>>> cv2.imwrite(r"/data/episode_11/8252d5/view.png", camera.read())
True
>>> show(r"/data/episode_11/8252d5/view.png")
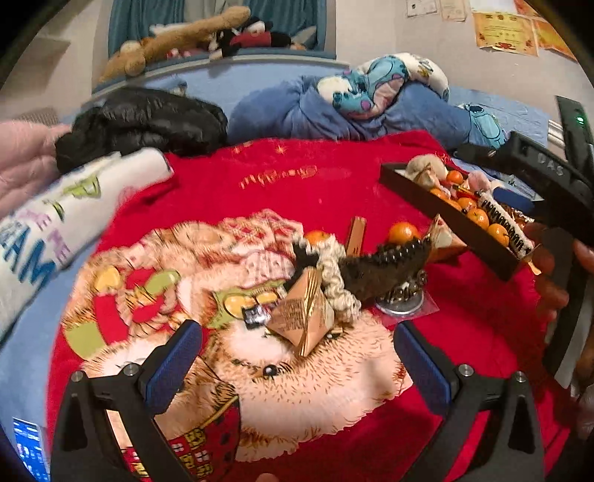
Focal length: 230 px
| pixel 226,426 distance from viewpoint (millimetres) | 101 |
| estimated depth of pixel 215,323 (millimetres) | 163 |
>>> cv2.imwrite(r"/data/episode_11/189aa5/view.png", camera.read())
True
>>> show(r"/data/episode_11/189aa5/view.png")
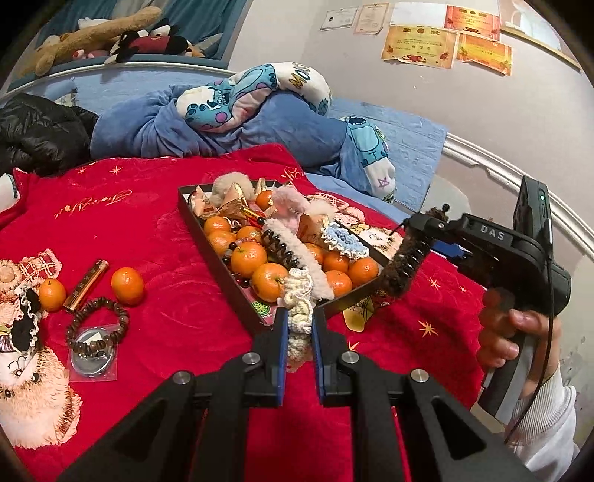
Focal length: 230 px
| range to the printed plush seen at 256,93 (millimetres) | 600 |
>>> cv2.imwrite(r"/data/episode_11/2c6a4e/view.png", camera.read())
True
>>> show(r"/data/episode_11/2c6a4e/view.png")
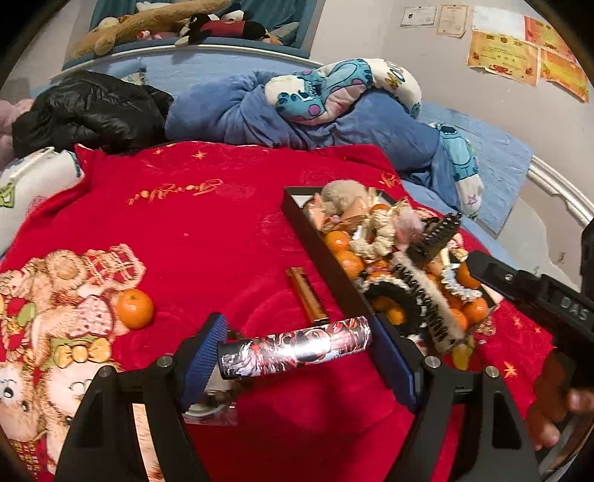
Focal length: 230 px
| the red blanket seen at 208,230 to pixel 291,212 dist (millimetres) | 123 |
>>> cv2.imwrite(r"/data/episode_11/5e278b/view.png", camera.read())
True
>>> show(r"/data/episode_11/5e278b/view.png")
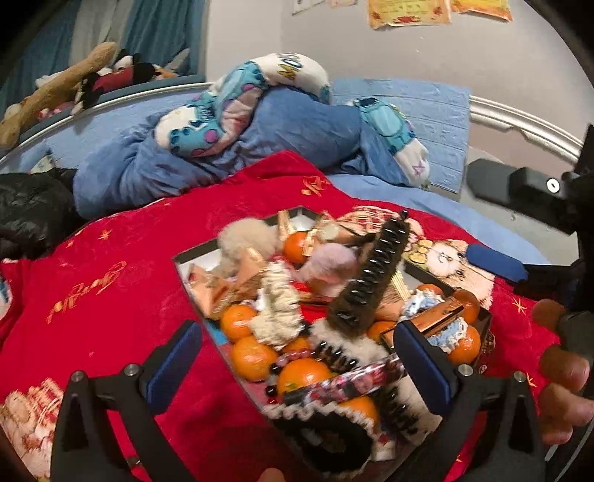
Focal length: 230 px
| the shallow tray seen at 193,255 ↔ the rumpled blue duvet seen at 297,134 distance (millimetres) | 429 |
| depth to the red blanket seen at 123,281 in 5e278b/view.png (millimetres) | 274 |
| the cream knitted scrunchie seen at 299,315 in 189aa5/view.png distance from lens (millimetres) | 110 |
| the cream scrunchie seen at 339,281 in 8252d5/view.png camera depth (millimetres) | 151 |
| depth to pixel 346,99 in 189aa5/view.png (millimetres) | 942 |
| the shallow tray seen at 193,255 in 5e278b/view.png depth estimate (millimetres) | 275 |
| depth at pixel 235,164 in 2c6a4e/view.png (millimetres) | 483 |
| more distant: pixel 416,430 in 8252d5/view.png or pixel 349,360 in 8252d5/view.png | pixel 349,360 in 8252d5/view.png |
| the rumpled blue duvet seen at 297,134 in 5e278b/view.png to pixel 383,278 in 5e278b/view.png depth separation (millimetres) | 370 |
